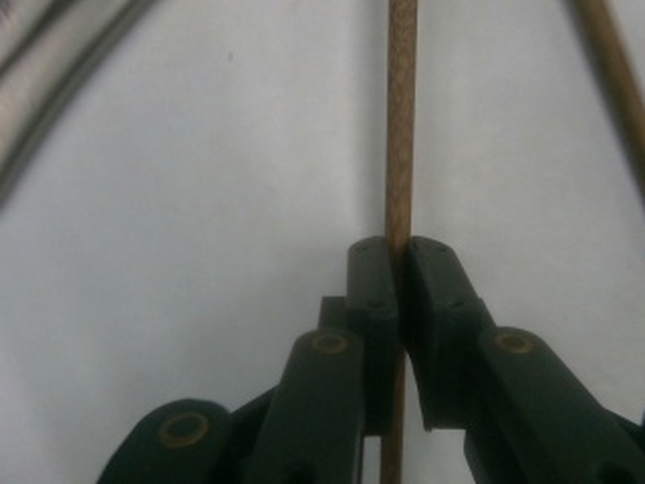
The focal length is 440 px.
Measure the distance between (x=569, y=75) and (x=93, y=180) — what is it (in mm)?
129

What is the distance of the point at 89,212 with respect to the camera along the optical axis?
0.391 feet

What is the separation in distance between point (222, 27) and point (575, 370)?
13.3 centimetres

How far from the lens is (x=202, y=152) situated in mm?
117

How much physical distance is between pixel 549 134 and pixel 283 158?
0.072 meters

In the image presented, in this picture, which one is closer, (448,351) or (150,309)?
(448,351)

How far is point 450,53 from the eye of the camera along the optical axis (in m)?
0.113

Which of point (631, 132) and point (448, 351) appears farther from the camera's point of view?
point (631, 132)

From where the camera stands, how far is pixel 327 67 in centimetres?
11.4

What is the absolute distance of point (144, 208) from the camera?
4.68 inches

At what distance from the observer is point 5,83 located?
112 mm

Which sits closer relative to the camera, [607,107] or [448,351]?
[448,351]

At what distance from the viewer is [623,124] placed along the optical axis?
112 mm

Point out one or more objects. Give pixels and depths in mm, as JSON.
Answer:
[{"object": "steel handle", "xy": [1, 99], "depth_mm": 113}, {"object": "brown chopstick", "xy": [400, 122], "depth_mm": 106}]

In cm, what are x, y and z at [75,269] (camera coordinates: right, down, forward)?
(-6.5, 0.7, 12.1)

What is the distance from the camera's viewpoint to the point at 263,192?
4.62 inches

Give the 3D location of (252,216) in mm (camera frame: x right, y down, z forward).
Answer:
(-18, -7, 118)

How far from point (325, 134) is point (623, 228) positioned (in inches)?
3.40
